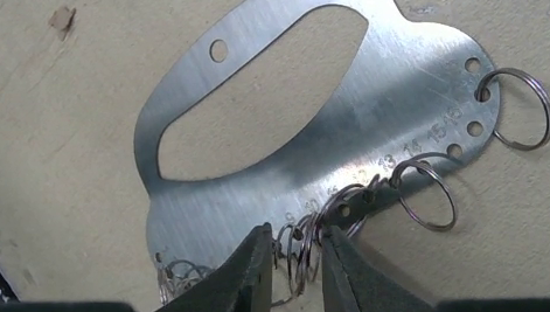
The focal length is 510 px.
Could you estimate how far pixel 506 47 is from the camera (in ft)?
0.432

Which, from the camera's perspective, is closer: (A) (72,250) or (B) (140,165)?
(B) (140,165)

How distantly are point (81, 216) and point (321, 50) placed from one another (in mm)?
142

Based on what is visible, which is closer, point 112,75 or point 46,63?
point 112,75

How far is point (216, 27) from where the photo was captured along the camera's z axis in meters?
0.181

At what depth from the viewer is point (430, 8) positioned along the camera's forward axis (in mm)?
141

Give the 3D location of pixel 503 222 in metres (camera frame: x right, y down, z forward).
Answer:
(0.064, 0.019, 0.138)

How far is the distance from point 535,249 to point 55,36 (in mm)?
209

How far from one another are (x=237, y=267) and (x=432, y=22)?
0.286 feet

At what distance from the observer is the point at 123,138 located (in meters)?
0.216

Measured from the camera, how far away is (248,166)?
0.600ft

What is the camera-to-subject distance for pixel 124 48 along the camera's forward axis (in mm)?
208

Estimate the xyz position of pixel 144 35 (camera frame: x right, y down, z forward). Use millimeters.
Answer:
(-51, -47, 201)

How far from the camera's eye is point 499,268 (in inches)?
5.55

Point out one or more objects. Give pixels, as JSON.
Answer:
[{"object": "keyring", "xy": [548, 117]}]

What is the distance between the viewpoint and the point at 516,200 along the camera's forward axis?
13.6 cm

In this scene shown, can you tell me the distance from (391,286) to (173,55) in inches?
5.20

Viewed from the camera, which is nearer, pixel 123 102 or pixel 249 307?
pixel 249 307
